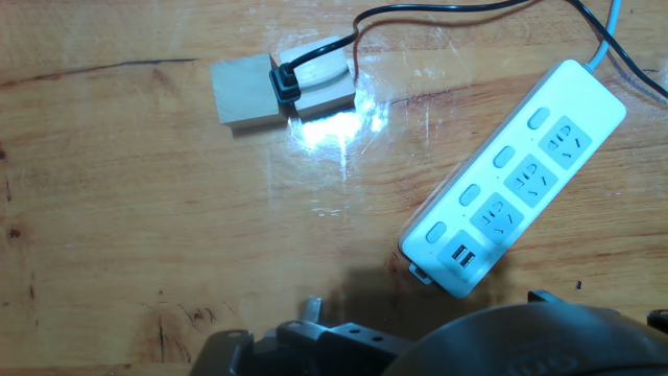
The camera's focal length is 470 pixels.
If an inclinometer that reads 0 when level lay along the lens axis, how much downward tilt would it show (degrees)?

89 deg

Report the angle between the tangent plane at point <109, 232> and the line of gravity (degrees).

90 deg

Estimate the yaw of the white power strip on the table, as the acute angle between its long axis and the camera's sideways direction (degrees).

49 deg

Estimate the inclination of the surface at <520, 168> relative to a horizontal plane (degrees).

1 deg

